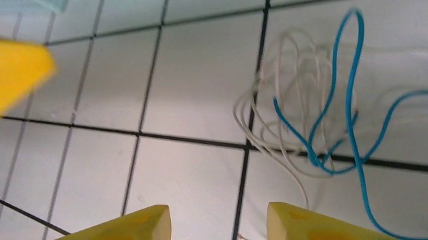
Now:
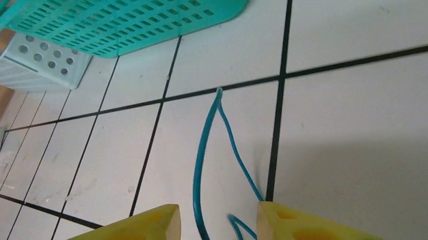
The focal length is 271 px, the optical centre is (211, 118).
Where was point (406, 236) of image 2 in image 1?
[337, 112]
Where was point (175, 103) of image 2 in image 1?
[173, 28]
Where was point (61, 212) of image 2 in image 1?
[71, 123]
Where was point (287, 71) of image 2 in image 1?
[271, 4]
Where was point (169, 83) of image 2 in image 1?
[167, 10]
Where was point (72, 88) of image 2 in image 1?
[58, 12]
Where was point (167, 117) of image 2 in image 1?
[167, 40]
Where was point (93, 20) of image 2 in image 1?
out of view
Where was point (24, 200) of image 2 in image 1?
[25, 118]
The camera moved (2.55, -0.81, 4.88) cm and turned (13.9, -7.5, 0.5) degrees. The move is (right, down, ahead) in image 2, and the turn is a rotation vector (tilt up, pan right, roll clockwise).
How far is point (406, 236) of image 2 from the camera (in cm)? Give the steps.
Match in image 1: (337, 112)
Lens distortion: small
Corrected for the turn = (337, 112) rotated by (-13.9, 7.5, -0.5) degrees = (388, 180)
Disparity in y = 180 - 236 = -56 px
Pixels from centre = 180 - 118 = 62 px
Depth = (focal length * move down - pixels from centre * move ahead) / disparity = (271 * (-0.81) - 62 * 4.88) / (-56) = (-219.51 - 302.56) / (-56) = -522.07 / (-56) = 9.3 cm
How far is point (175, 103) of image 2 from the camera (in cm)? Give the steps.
Match in image 1: (173, 28)
Lens distortion: small
Corrected for the turn = (173, 28) rotated by (-13.9, 7.5, -0.5) degrees = (209, 98)
Disparity in x = 209 - 175 = 34 px
Pixels from centre = 209 - 211 = -2 px
Depth = (focal length * move right - pixels from centre * move ahead) / disparity = (271 * 2.55 - (-2) * 4.88) / 34 = (691.05 - (-9.76)) / 34 = 700.81 / 34 = 20.6 cm
